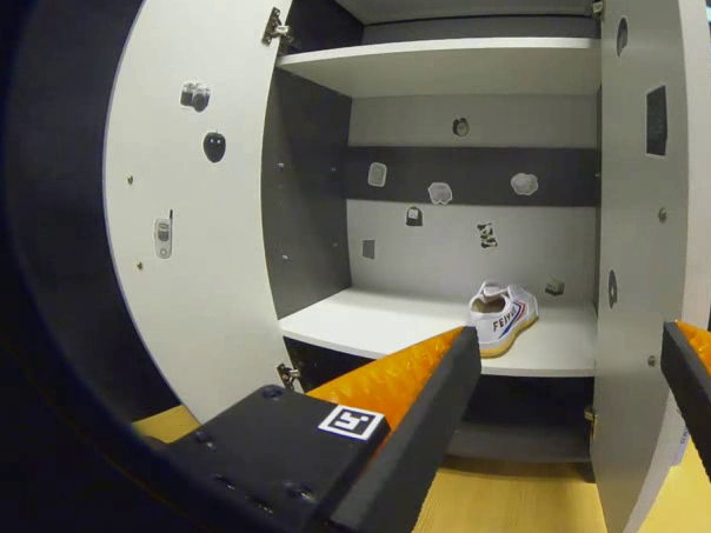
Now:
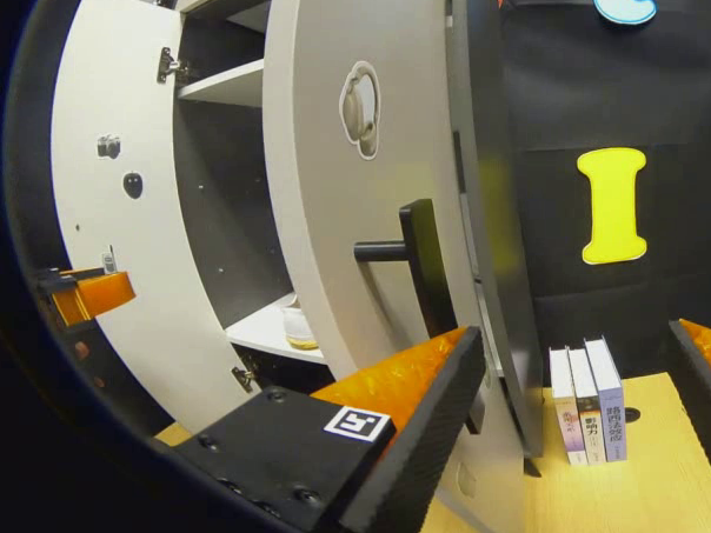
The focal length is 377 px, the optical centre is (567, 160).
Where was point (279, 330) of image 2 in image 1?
[345, 327]
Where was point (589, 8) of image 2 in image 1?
hidden
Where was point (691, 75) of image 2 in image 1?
out of view
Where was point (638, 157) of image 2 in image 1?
hidden
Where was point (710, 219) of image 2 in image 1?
out of view
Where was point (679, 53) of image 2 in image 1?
out of view
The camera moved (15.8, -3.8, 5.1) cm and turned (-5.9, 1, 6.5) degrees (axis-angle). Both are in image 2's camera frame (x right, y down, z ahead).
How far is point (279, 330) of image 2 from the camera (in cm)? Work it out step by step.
Same point in image 1: (345, 327)
Lens distortion: too large to triangulate
Estimated depth ≈ 42.6 cm
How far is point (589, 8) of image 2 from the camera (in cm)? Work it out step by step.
Same point in image 1: hidden, so can't triangulate
Estimated depth ≈ 90.5 cm
